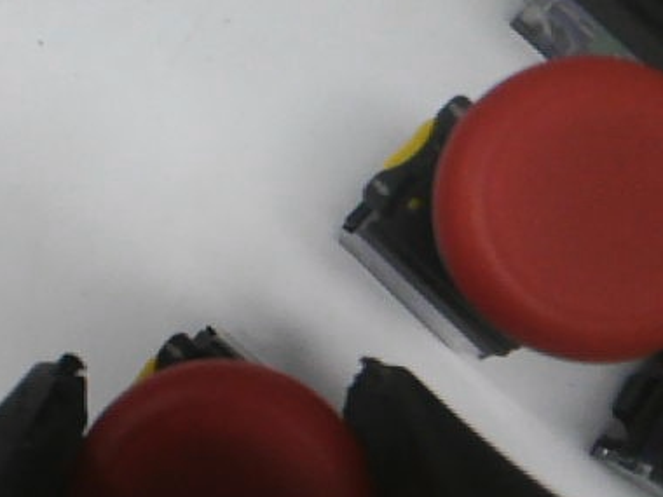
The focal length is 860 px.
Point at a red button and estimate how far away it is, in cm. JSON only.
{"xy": [594, 203], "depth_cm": 10.6}
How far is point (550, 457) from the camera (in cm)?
17.9
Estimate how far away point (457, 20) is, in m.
0.187
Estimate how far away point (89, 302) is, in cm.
18.1
